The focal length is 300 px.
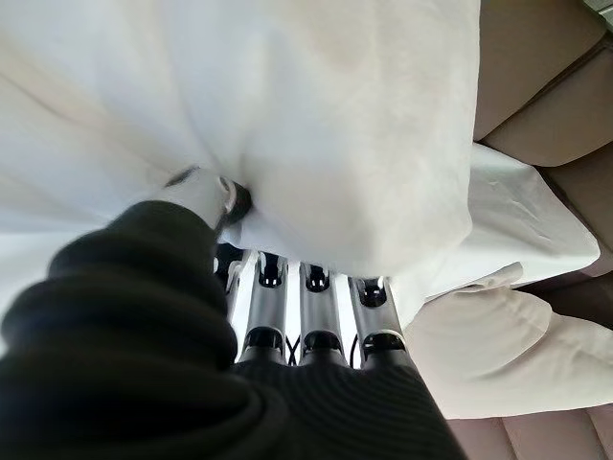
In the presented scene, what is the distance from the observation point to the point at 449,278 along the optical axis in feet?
1.242

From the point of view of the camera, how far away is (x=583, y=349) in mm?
463

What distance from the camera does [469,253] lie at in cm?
36.5

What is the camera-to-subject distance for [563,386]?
0.453 meters

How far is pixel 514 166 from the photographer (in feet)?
1.501

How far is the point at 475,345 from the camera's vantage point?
17.83 inches

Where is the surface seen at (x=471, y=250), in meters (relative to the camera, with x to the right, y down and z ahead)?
(0.223, 0.046, 0.366)

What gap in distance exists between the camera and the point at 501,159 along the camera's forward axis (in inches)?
17.32

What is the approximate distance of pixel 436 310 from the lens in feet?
1.435

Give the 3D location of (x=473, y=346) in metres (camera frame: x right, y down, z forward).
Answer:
(0.277, 0.197, 0.453)

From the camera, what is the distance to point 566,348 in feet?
1.528

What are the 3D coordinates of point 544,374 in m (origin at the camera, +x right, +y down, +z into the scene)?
(0.385, 0.241, 0.458)
